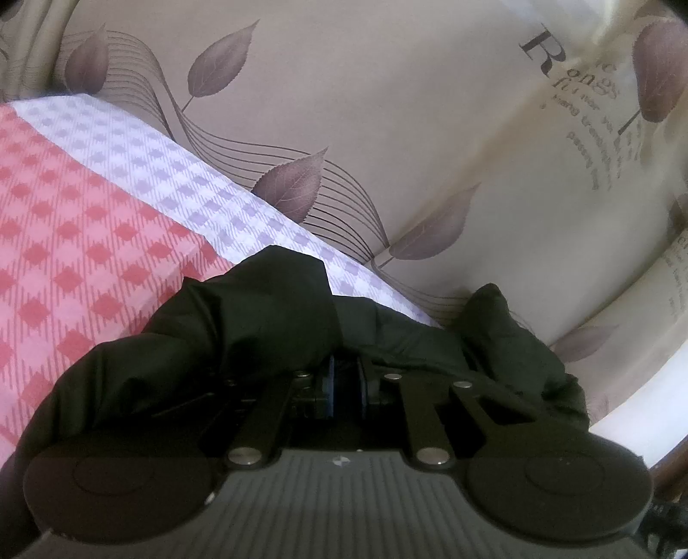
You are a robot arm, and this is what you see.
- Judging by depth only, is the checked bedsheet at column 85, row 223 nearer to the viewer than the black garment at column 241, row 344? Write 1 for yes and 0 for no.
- 0
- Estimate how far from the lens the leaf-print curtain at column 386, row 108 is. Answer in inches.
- 9.5 in
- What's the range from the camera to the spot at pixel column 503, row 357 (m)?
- 0.229 m
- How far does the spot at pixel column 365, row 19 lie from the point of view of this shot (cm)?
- 20.2 cm
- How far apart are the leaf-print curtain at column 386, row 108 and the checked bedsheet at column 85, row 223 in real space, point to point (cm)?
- 24.2 cm
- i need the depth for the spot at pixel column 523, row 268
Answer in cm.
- 27.6 cm
